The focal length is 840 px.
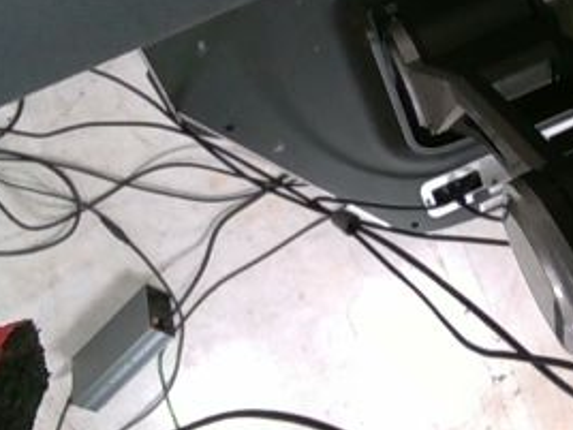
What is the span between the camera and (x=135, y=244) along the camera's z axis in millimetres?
1424

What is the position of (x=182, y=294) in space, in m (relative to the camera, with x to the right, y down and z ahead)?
(-0.178, 0.137, 1.506)

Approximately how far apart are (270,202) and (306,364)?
415mm

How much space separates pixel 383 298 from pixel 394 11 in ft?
2.778

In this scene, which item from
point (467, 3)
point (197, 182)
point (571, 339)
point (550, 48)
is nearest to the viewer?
point (571, 339)

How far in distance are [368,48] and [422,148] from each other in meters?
0.134

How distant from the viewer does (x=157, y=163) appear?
1.332 m

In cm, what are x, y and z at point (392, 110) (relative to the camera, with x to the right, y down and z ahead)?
(11.7, -11.6, 91.2)

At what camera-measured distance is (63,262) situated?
1420mm

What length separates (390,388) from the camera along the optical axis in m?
1.768

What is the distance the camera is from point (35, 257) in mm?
1405

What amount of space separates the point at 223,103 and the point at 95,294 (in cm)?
69.5

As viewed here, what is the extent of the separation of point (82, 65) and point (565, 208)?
34.6 centimetres

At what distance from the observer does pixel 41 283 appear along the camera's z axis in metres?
1.440

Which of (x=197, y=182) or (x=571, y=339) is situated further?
(x=197, y=182)

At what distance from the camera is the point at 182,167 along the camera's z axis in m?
1.345

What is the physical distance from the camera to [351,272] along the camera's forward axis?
1.549m

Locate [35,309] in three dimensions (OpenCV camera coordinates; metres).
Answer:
(-0.420, 0.157, 1.471)

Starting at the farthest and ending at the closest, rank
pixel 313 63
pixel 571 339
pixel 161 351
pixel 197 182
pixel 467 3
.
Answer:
pixel 161 351 > pixel 197 182 > pixel 313 63 > pixel 467 3 > pixel 571 339

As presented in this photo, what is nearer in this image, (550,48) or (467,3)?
(550,48)

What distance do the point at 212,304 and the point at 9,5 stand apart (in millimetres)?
1390

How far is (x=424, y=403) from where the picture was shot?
1.821m

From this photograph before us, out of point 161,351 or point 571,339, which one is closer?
point 571,339
